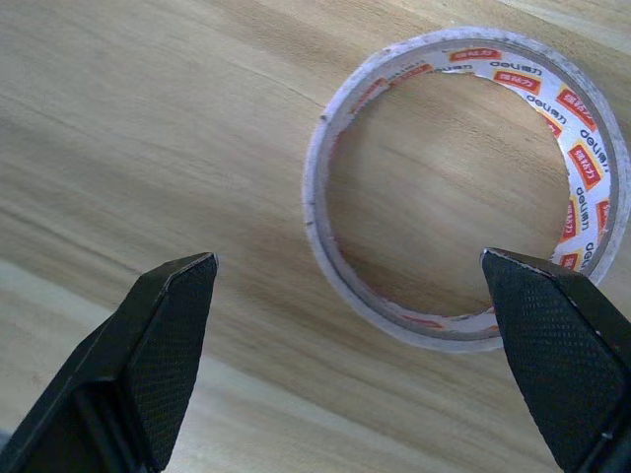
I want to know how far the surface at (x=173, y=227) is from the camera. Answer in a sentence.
It's 13.0 centimetres away.
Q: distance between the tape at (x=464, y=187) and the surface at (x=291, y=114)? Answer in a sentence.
The distance is about 6.2 centimetres.
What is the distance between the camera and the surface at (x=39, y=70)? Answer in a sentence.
It's about 12.8 centimetres away.
